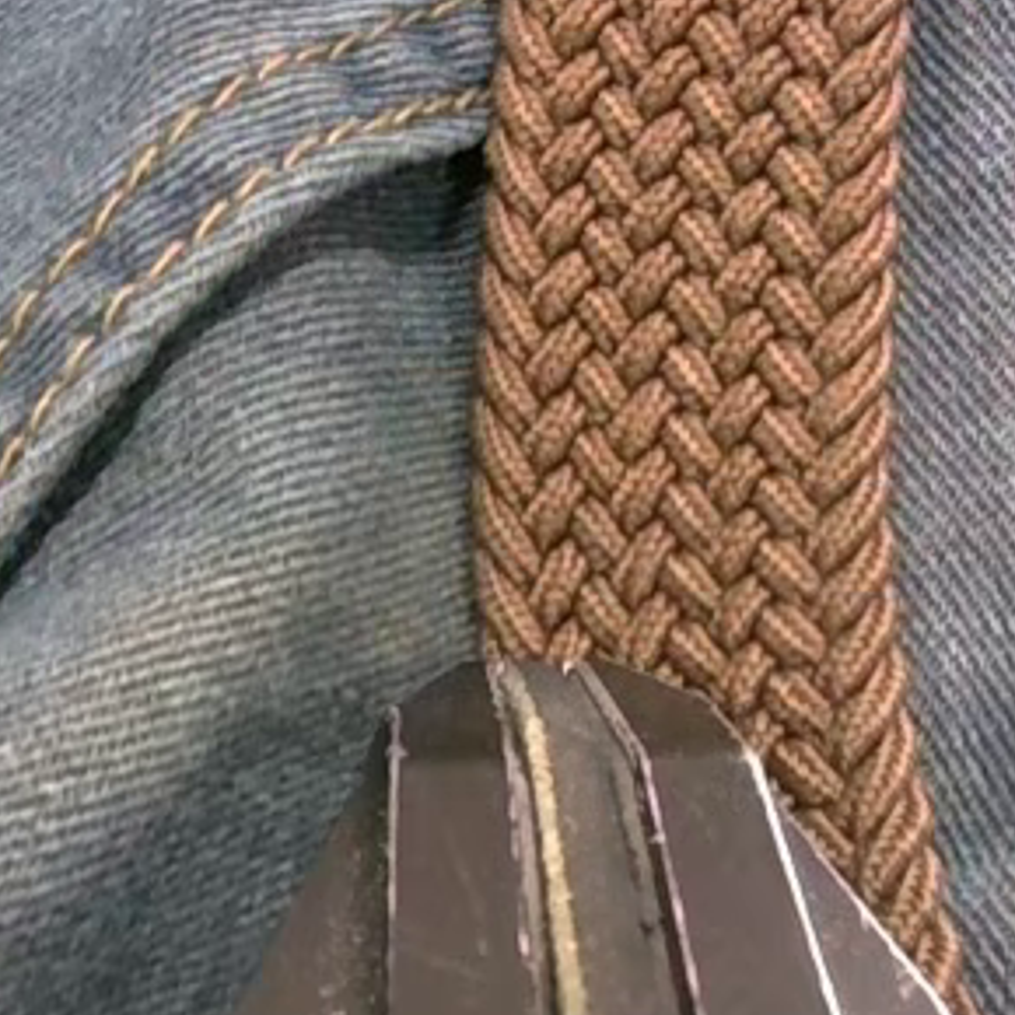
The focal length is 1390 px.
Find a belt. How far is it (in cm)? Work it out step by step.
Position in the image: (698, 330)
Edges: (474, 432), (890, 418)
Size in the image = √((890 - 474)² + (432 - 418)²) = 416 px
Physical size ≈ 2.9 cm
Depth = focal length × physical size / size in the image = 1390 × 2.9 / 416 = 9.7 cm
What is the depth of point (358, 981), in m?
0.064
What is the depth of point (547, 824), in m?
0.072
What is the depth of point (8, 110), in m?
0.105
